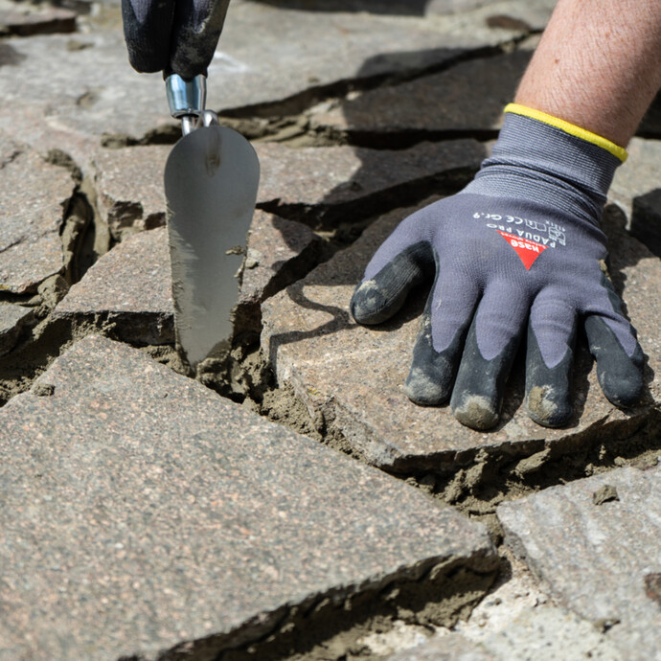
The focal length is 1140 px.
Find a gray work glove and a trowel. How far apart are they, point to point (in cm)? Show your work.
Gray work glove: pixel (512, 277), depth ≈ 76.6 cm
Trowel: pixel (205, 218), depth ≈ 74.8 cm
Offset across the image ≈ 20.7 cm
Depth offset = 76.6 − 74.8 = 1.8 cm
Straight-line distance = √(offset across the image² + depth offset²) = √(20.7² + 1.8²) = 20.8 cm
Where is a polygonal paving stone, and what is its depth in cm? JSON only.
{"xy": [382, 364], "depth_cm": 75.6}
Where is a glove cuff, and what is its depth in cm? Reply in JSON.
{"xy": [550, 163], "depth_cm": 82.3}
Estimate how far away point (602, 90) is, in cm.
81.5
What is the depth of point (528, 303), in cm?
76.2
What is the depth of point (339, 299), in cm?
80.7
